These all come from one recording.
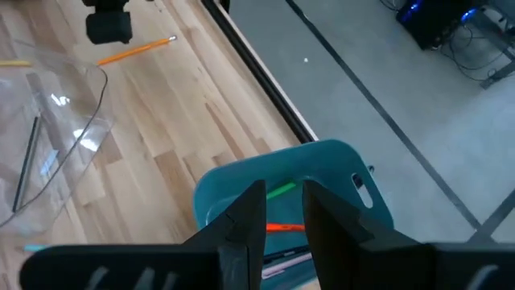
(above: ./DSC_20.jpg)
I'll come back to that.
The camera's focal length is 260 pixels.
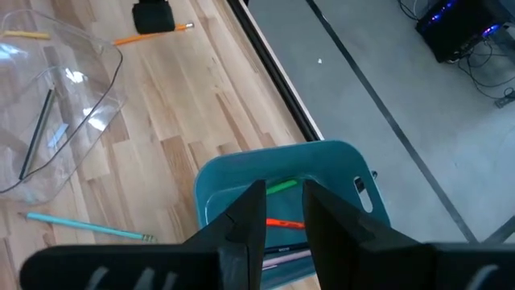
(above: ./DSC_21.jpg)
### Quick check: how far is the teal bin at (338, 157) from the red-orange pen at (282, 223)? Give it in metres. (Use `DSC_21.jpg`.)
about 0.15 m

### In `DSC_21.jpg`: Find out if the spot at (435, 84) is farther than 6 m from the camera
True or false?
false

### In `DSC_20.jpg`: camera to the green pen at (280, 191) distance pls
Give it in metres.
about 0.49 m

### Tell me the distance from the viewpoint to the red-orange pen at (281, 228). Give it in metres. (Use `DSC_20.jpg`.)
about 0.46 m

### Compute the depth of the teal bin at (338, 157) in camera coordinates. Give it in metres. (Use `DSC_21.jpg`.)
about 0.46 m

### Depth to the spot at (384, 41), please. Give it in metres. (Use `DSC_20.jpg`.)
about 2.46 m

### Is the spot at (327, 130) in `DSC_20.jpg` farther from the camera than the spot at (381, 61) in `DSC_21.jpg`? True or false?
false

